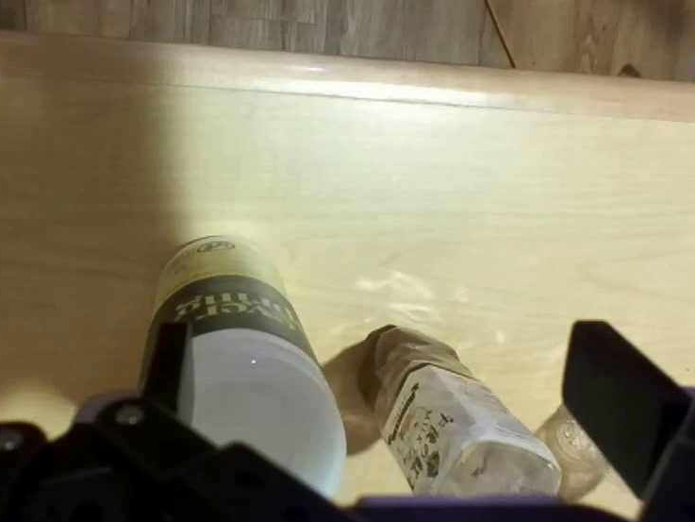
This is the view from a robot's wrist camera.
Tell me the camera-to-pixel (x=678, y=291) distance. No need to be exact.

53 centimetres, roughly.

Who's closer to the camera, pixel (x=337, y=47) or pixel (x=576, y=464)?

Pixel (x=576, y=464), I think.

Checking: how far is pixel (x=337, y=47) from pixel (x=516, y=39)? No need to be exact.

Best guess: 31 centimetres.

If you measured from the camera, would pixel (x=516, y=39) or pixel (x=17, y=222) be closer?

The nearer one is pixel (x=17, y=222).

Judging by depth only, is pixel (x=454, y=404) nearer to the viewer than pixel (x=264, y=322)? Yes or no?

No.

